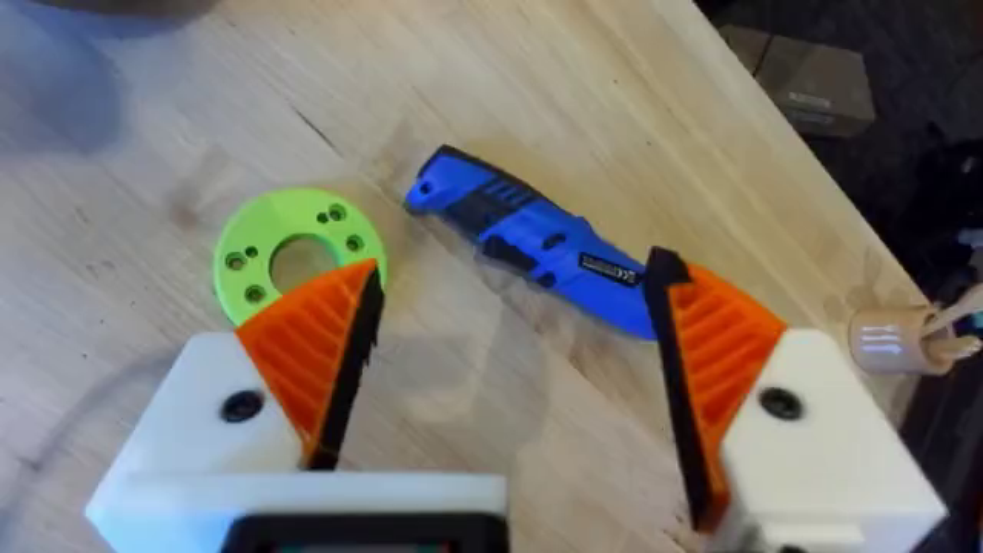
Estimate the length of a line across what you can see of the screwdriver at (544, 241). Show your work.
Real size ≈ 4.8 cm
Opposite edges: (523, 277), (564, 210)
Size in pixels = √((564 − 523)² + (277 − 210)²) = 79 px
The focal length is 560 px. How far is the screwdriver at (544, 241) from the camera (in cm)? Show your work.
Depth = focal length × real size ÷ size in pixels = 560 × 4.8 ÷ 79 = 34.0 cm
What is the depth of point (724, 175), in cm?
47.5
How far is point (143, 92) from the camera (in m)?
0.294
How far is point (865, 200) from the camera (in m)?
1.867
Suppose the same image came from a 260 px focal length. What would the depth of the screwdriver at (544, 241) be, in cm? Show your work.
Depth = focal length × real size ÷ size in pixels = 260 × 4.8 ÷ 79 = 15.8 cm
